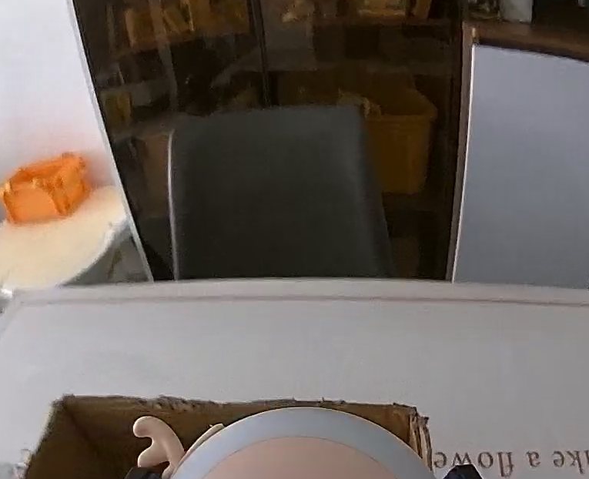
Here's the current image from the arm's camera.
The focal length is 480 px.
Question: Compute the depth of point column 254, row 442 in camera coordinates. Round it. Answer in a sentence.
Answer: Along the camera's viewing axis, point column 254, row 442 is 8 cm out.

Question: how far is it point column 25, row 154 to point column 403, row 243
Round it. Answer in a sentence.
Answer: Between point column 25, row 154 and point column 403, row 243, the distance is 136 cm.

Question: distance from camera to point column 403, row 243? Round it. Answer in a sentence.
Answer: Seen from the camera, point column 403, row 243 lies at a depth of 129 cm.

